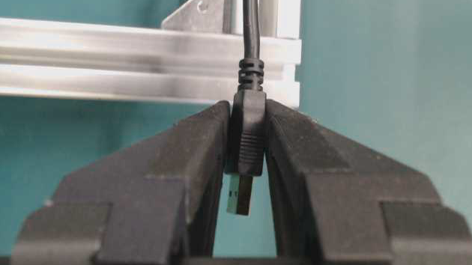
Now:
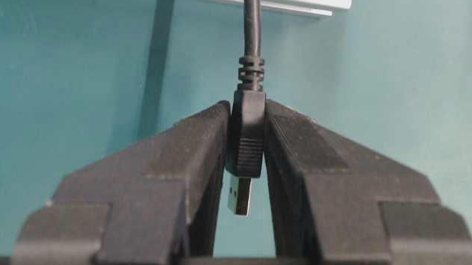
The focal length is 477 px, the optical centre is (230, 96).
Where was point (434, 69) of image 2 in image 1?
[386, 143]
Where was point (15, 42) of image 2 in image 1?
[19, 155]
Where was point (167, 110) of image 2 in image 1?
hidden
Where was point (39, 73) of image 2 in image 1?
[40, 180]
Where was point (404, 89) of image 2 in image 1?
hidden
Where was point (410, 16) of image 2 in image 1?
[360, 98]
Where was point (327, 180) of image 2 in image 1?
on the gripper
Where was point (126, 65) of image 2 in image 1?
hidden
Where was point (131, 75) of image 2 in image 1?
hidden
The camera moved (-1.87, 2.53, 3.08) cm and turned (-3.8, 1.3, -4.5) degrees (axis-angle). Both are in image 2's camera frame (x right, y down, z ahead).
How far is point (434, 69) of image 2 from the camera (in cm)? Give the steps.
Same point in image 1: (386, 143)
Lens distortion: small
Without the rotation = (386, 143) rotated by (3.8, -1.3, 4.5) degrees = (370, 123)
Parallax in x = 370 - 434 = -64 px
Pixels from centre = 370 - 230 = 140 px
Depth = (focal length * move right - pixels from centre * move ahead) / parallax = (477 * (-1.87) - 140 * 3.08) / (-64) = (-891.99 - 431.2) / (-64) = -1323.19 / (-64) = 20.7 cm
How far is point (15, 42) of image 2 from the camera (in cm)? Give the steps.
Same point in image 1: (19, 155)
Lens distortion: small
Without the rotation = (19, 155) rotated by (3.8, -1.3, 4.5) degrees = (4, 106)
Parallax in y = 106 - 42 = 64 px
Pixels from centre = 106 - 96 = 10 px
Depth = (focal length * move down - pixels from centre * move ahead) / parallax = (477 * 2.53 - 10 * 3.08) / 64 = (1206.81 - 30.8) / 64 = 1176.01 / 64 = 18.4 cm
